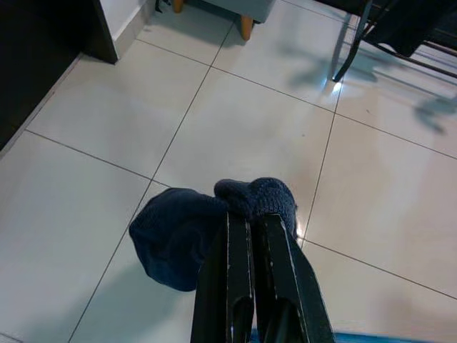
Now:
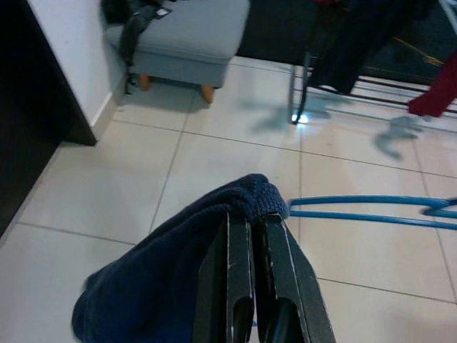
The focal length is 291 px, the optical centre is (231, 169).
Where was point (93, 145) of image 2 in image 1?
[113, 63]
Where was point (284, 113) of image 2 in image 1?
[326, 67]
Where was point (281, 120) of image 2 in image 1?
[321, 74]
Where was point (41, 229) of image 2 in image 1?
[49, 142]
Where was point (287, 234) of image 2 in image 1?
on the gripper
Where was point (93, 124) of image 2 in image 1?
[115, 39]
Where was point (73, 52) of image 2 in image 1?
out of view
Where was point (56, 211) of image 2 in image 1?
[65, 126]
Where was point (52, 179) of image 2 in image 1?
[65, 92]
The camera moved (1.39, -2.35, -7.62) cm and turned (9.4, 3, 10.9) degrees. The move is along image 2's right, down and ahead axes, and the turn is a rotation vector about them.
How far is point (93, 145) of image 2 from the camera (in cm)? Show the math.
In image 1: (113, 63)
Lens distortion: small
With the camera's turn undone = (113, 63) rotated by (-9.4, -3, -10.9) degrees = (87, 137)
Disparity in y = 137 - 145 = -8 px, too small to triangulate
Depth by eye ≈ 110.0 cm
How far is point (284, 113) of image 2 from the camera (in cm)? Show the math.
In image 1: (326, 67)
Lens distortion: small
With the camera's turn undone = (326, 67) rotated by (-9.4, -3, -10.9) degrees = (290, 105)
Disparity in y = 105 - 113 = -8 px, too small to triangulate
Depth by eye ≈ 135.7 cm
